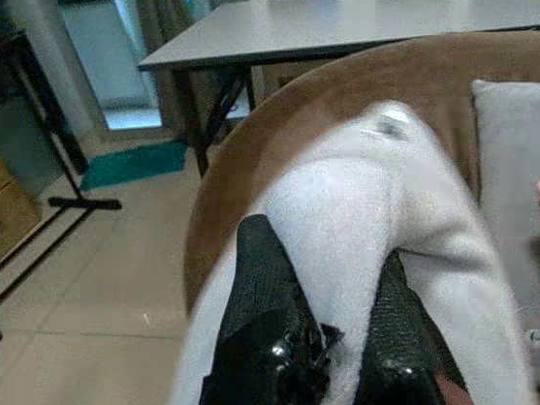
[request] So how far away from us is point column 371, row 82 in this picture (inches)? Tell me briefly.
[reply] The distance between the lens and point column 371, row 82 is 23.3 in.
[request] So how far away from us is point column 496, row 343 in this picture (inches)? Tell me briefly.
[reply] The distance between the lens and point column 496, row 343 is 3.8 in.
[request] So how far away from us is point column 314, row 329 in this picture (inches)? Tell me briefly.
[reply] The distance between the lens and point column 314, row 329 is 2.2 in.
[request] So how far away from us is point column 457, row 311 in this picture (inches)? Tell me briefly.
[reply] The distance between the lens and point column 457, row 311 is 4.0 in.
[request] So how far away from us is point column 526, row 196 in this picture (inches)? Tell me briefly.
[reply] The distance between the lens and point column 526, row 196 is 18.7 in.
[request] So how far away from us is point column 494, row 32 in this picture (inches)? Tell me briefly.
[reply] The distance between the lens and point column 494, row 32 is 24.8 in.
